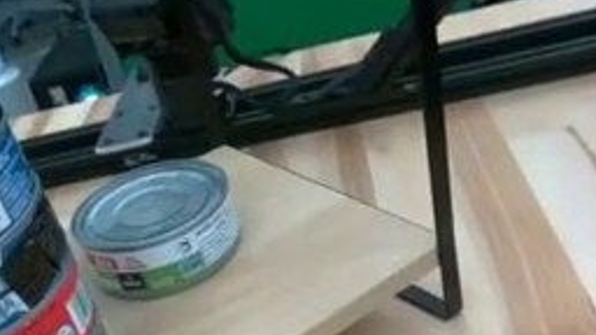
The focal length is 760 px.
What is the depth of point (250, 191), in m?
0.444
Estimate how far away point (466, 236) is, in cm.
42.7
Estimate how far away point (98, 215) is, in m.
0.400
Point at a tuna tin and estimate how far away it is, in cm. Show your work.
Location: (154, 224)
Endpoints: (90, 259), (229, 200)
Apparent size = sqrt((229 - 90)**2 + (259 - 200)**2) = 151 px
Actual size ~ 7.5 cm
Depth = focal length * actual size / apparent size = 760 * 7.5 / 151 = 37.7 cm
